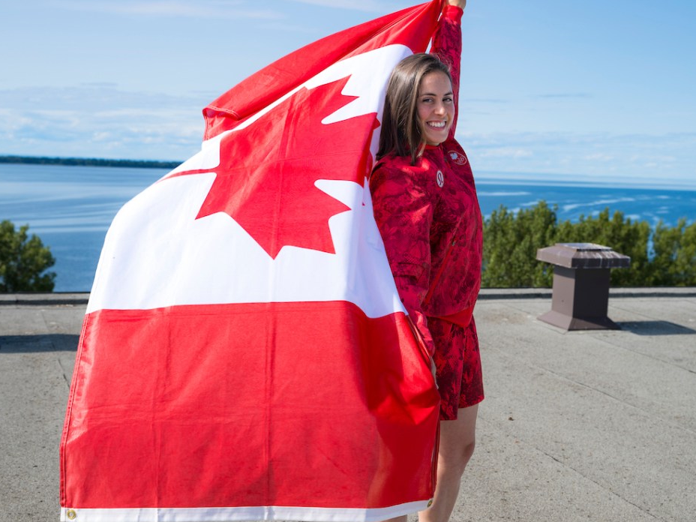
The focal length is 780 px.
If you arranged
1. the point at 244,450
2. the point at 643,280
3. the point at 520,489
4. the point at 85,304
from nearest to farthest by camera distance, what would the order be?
the point at 244,450 < the point at 520,489 < the point at 85,304 < the point at 643,280

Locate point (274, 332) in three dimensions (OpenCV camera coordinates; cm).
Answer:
(-23, 22, 244)

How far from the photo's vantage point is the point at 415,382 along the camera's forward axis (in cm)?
236

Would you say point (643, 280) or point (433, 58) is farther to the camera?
point (643, 280)

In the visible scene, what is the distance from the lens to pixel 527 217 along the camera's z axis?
1499cm

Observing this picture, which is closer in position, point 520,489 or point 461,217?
point 461,217

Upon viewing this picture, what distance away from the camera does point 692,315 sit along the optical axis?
9406mm

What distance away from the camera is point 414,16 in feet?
10.7

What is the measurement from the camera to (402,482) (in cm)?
232

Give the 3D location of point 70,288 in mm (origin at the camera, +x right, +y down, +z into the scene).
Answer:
(-12339, 1214, 34923)

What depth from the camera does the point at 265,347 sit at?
2.43 metres

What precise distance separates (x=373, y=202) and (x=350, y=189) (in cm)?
10

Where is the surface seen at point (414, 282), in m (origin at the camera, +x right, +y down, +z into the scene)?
(0.21, 0.07, 2.51)

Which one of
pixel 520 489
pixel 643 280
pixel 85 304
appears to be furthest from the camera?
pixel 643 280

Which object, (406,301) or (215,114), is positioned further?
(215,114)

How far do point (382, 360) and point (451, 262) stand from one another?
52 centimetres

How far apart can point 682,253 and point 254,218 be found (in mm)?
12901

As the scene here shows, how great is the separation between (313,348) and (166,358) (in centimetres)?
47

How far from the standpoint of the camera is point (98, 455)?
92.7 inches

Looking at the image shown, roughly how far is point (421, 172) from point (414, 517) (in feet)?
6.81

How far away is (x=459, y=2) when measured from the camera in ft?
11.0

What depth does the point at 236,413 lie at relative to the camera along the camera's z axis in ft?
7.69

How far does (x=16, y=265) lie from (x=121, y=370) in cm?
1088
